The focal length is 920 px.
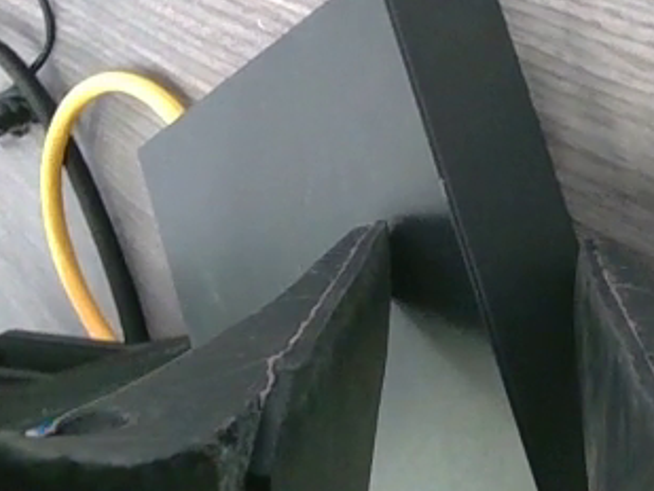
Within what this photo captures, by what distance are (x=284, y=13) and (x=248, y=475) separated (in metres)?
0.157

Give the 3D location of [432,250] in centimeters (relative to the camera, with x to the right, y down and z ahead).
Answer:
(1.7, 0.1, 14.2)

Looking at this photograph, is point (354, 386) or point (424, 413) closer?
point (354, 386)

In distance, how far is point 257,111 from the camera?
0.178 metres

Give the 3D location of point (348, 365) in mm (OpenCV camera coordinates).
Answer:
(3, 14, 110)

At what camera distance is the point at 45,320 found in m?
0.380

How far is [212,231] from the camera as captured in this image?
0.201 meters

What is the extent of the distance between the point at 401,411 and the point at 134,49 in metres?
0.161

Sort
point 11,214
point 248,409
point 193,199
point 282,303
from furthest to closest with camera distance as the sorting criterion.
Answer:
point 11,214 > point 193,199 > point 282,303 > point 248,409

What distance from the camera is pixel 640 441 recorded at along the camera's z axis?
76mm

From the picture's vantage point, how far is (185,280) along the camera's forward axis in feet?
0.715

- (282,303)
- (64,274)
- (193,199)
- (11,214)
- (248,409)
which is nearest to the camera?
(248,409)

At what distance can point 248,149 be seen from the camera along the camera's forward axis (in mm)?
183

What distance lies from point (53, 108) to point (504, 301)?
0.234m

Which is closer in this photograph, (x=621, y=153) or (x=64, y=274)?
(x=621, y=153)

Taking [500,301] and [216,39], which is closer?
[500,301]

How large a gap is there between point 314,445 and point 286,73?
3.65 inches

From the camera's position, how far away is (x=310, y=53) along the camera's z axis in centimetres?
16.1

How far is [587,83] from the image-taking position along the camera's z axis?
14.4cm

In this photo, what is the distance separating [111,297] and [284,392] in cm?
25.3

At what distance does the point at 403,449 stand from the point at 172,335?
0.482 ft

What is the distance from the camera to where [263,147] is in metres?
0.178

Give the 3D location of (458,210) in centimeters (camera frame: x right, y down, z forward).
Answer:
(2.0, -0.5, 13.8)
